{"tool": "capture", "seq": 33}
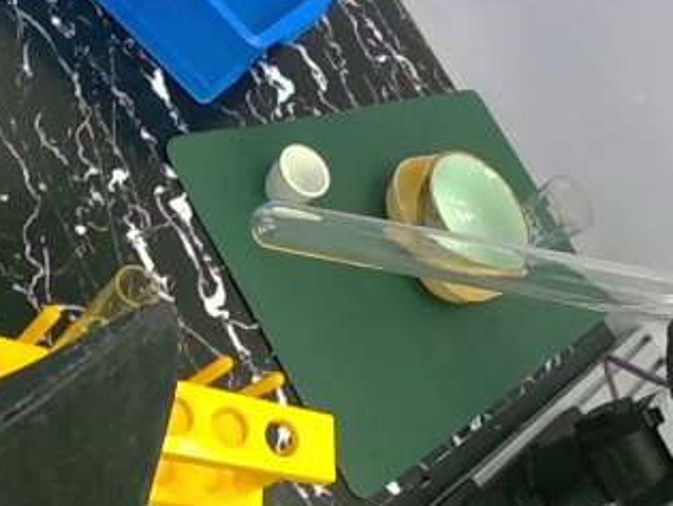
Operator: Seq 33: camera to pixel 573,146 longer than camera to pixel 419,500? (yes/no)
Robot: yes
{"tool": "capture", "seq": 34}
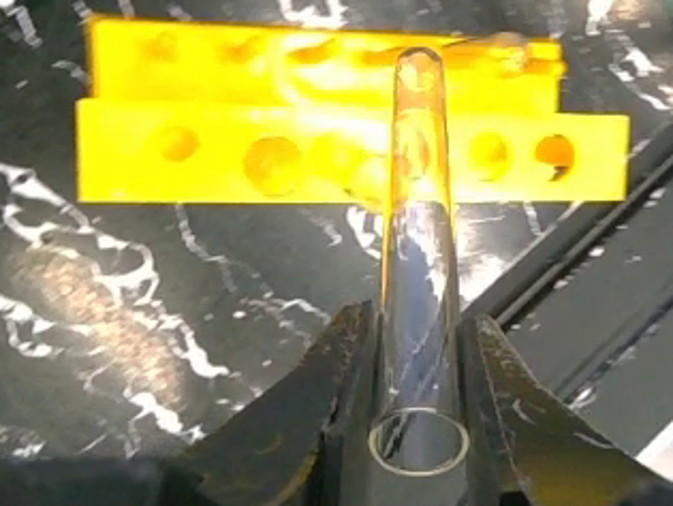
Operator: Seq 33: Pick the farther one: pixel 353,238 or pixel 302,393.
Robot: pixel 302,393
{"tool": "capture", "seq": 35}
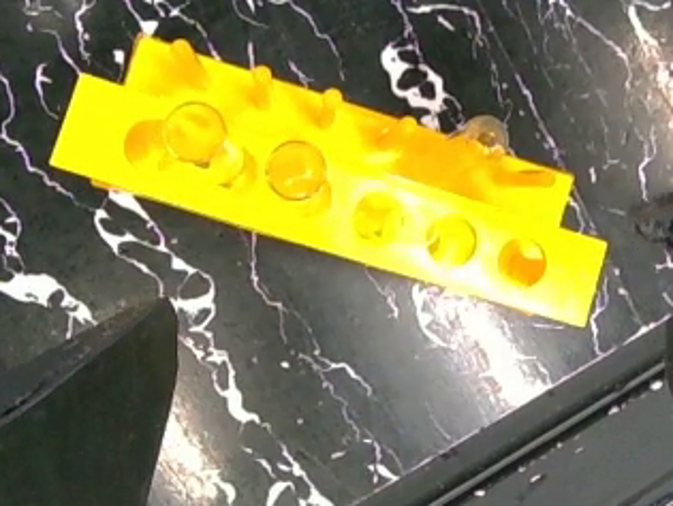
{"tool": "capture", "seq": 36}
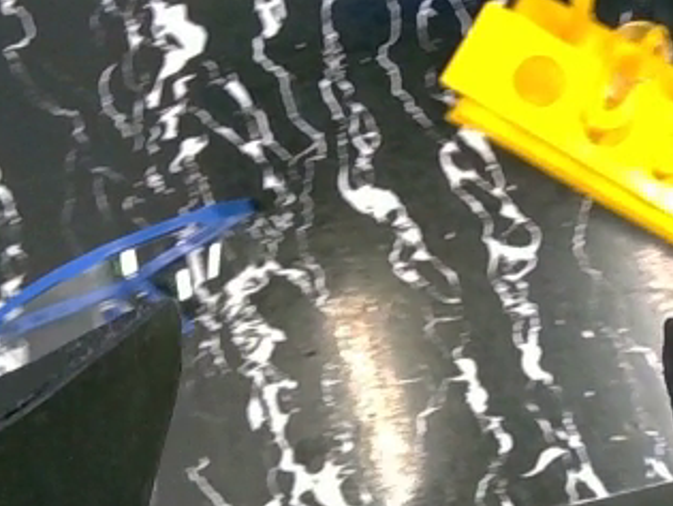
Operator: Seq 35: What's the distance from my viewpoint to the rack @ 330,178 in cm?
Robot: 34.3 cm
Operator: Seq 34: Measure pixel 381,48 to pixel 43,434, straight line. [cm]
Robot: 25.3 cm
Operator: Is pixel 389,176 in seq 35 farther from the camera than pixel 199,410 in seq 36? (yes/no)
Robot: no
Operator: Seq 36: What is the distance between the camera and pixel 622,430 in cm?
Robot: 40.8 cm
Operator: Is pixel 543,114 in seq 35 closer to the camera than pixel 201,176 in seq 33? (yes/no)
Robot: yes
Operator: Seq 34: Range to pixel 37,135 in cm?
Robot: 40.5 cm
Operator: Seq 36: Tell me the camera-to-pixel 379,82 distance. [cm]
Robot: 43.4 cm
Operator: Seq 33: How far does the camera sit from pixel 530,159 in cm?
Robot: 95.9 cm
